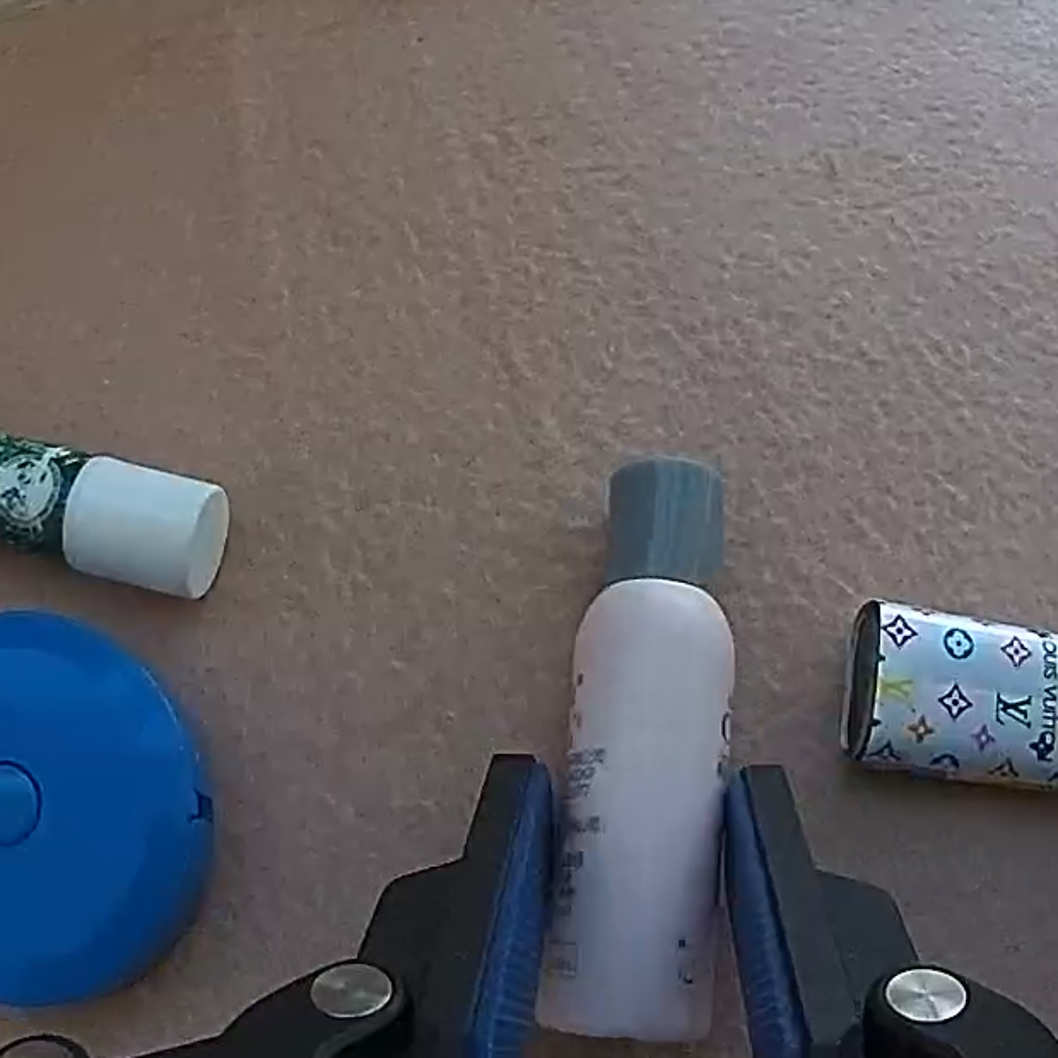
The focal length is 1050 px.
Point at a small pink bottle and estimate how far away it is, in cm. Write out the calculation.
Location: (653, 646)
Opposite edges: (569, 740), (725, 756)
Span in pixels = √((725 − 569)² + (756 − 740)²) = 157 px
Actual span ≈ 1.8 cm
Distance from the camera = focal length × actual span / span in pixels = 1050 × 1.8 / 157 = 12.0 cm
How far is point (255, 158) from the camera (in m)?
0.162
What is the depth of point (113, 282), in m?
0.150
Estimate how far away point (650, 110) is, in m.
0.178
